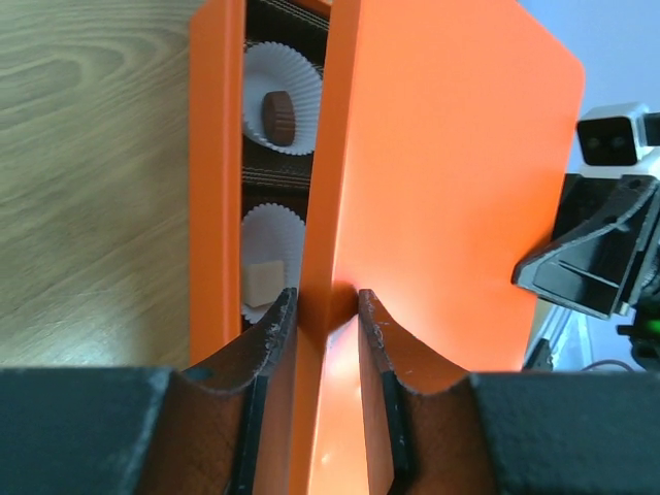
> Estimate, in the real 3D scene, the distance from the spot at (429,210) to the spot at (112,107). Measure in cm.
approx 17.7 centimetres
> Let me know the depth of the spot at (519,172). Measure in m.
I'd estimate 0.219 metres.
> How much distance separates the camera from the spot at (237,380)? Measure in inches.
Depth: 2.8 inches.
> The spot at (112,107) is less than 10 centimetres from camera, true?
No.
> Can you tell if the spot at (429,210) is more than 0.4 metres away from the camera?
No.
